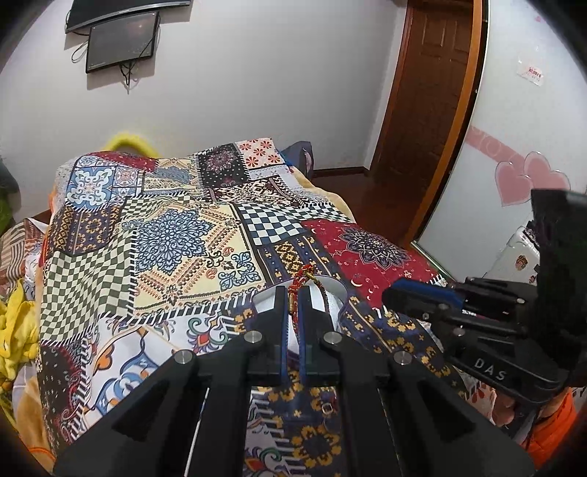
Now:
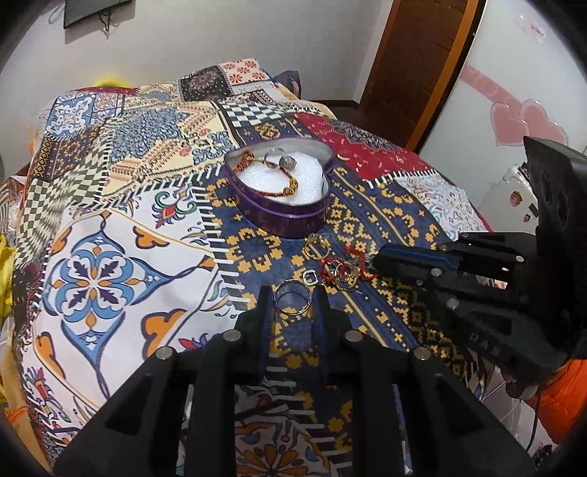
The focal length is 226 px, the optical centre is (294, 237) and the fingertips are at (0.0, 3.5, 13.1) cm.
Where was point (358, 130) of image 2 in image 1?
[370, 242]
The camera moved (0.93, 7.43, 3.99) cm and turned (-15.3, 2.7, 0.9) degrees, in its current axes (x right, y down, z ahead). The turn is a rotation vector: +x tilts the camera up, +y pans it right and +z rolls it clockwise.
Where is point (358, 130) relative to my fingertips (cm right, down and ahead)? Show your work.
Match in image 1: (370, 242)
Lens distortion: too large to triangulate
Estimated depth ≈ 29.6 cm
Right of the camera ≈ 9.4 cm
Down from the camera ≈ -15.6 cm
From the fingertips = (right, down, depth) − fingertips = (9.4, -15.6, 29.6) − (0.0, 3.5, 13.1) = (9.4, -19.1, 16.5) cm
Would the fingertips close on that exact spot? no
